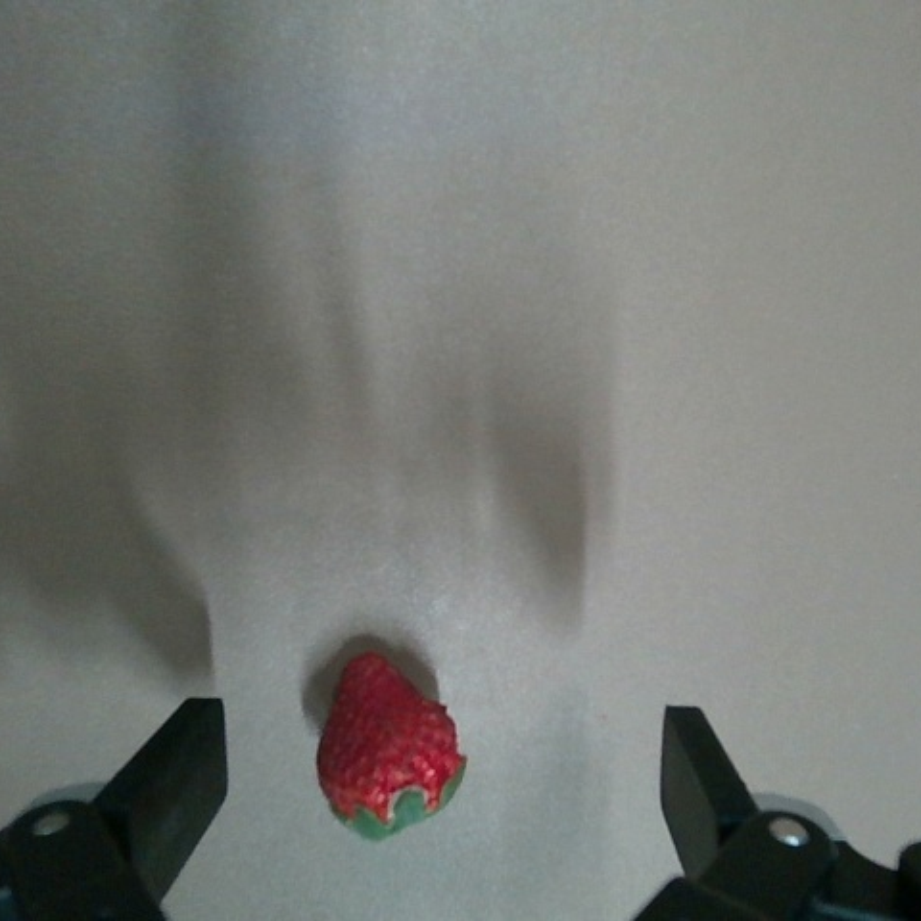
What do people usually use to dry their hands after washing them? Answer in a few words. A towel
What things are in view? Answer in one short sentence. A strawberry lies on a plain pale surface between two black gripper fingers.
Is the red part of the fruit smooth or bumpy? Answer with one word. Bumpy
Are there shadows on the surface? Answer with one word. Yes
how far the single strawberry at (386,753) from gripper fingers 17 mm
